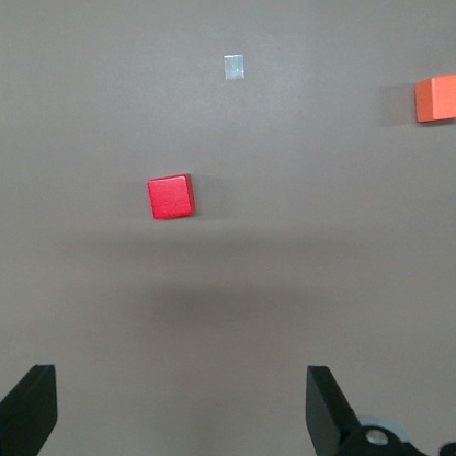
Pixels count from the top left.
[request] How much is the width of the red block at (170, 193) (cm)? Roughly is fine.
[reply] 5 cm.
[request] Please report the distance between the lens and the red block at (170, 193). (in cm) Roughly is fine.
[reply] 53 cm.
